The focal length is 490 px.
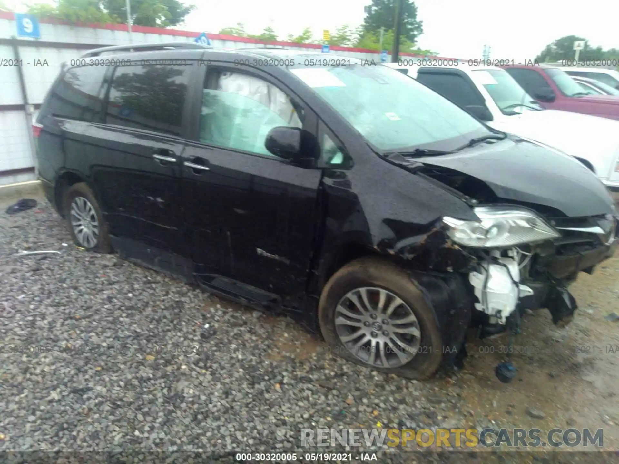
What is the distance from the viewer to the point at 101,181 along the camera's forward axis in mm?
4289

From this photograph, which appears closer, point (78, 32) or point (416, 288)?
point (416, 288)

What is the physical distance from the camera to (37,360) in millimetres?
3182

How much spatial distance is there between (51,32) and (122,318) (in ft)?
20.1

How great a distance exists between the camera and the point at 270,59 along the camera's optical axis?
11.0 ft

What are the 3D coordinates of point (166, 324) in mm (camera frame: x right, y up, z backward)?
(-1066, -690, -3629)

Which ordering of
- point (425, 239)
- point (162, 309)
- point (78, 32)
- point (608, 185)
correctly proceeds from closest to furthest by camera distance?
point (425, 239) → point (162, 309) → point (608, 185) → point (78, 32)

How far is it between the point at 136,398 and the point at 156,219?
1.55m

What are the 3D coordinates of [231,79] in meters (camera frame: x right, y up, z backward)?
(-0.56, 1.08, -3.46)

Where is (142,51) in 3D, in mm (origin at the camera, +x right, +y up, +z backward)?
(-1516, 1632, -4414)

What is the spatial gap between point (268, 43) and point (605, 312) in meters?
11.5

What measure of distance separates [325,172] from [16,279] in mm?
3073

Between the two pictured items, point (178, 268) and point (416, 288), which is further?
point (178, 268)

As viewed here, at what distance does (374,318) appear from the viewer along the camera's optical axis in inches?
119

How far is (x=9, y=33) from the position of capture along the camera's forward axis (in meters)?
7.07

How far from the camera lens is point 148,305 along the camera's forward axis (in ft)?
12.8

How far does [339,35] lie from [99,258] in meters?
15.9

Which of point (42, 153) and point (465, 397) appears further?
point (42, 153)

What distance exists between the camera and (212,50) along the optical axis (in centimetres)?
371

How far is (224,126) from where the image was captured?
348 cm

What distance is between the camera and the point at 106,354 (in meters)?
3.26

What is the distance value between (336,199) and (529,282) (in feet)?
4.09

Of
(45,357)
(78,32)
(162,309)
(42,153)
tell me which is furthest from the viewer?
(78,32)
